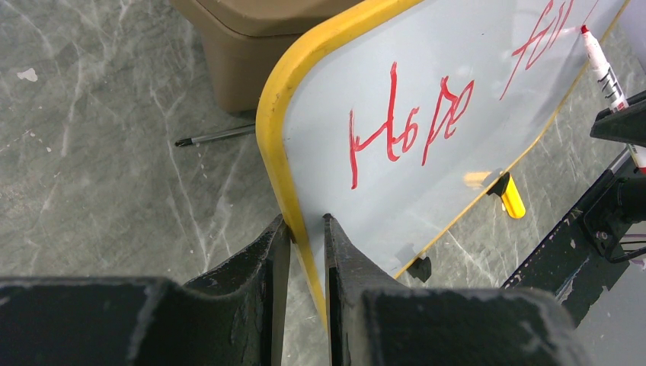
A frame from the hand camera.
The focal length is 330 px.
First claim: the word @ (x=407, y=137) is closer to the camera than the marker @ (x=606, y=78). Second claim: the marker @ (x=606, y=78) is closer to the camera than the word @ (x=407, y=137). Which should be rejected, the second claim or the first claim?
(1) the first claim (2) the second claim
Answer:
(2) the second claim
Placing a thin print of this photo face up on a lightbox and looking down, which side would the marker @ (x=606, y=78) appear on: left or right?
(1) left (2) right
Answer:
(2) right
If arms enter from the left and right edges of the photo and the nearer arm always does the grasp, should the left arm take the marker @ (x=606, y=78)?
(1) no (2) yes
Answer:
(1) no
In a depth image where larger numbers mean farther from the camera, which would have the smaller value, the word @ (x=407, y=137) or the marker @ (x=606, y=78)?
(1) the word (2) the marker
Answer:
(1) the word
